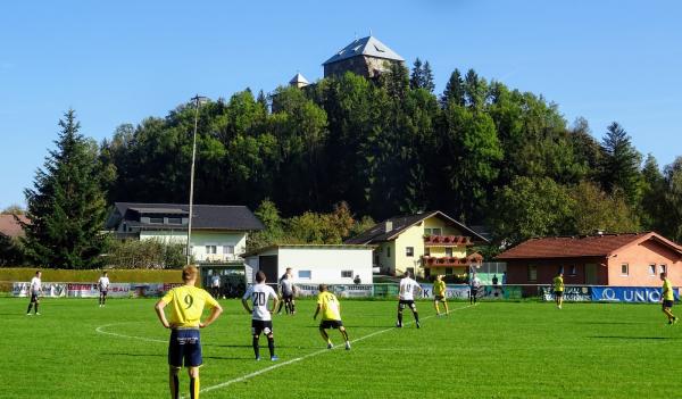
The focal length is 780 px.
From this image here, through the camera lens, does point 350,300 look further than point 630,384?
Yes

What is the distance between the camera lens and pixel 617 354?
17391 mm

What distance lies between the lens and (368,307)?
137 feet

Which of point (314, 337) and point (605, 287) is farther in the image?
point (605, 287)

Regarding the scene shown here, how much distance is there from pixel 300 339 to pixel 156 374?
25.0ft

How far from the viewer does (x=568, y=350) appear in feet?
59.5

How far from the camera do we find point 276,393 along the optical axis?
12.1m

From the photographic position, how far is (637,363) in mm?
15719

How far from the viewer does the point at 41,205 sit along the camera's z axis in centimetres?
6531

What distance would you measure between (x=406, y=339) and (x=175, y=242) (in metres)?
60.9

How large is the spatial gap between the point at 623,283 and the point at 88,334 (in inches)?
1725

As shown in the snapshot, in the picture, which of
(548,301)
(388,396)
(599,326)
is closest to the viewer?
(388,396)

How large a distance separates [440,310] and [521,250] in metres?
28.2

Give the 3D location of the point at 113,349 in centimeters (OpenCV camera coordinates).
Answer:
(-543, 358, 1866)

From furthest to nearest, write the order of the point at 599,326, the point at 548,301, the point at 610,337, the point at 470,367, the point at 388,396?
the point at 548,301
the point at 599,326
the point at 610,337
the point at 470,367
the point at 388,396

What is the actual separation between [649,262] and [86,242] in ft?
144

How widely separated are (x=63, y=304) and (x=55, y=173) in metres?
24.1

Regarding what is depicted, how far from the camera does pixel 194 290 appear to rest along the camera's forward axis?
35.5 ft

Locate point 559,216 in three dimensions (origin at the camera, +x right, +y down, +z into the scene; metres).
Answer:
(22.26, 1.73, 79.62)

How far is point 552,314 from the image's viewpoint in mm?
34344

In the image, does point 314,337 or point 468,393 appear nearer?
point 468,393

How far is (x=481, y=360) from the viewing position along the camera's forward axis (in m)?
16.1

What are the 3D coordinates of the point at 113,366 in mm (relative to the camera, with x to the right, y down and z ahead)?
(-4481, 3286, 15391)
